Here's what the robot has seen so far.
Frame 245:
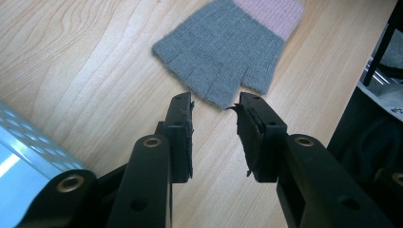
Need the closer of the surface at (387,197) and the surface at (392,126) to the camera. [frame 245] It's the surface at (387,197).
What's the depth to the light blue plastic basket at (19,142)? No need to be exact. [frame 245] Looks like 89 mm.
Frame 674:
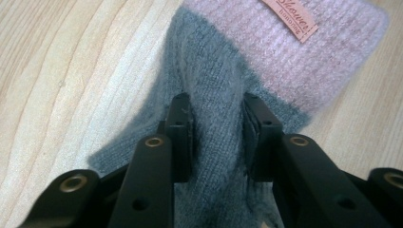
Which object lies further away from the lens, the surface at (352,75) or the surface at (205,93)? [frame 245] The surface at (352,75) sits farther back.
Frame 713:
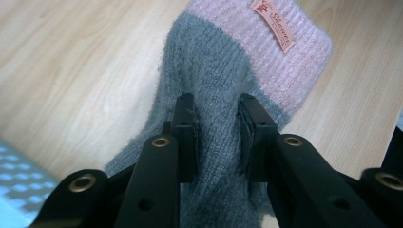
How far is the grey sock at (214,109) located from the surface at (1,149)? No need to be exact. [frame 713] About 234 mm.
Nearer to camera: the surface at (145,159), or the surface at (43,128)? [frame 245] It looks like the surface at (145,159) is nearer.
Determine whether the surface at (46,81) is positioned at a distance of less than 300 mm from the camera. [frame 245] Yes
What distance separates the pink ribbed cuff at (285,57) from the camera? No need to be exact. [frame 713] It's 130 mm away.
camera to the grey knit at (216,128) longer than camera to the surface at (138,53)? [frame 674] No
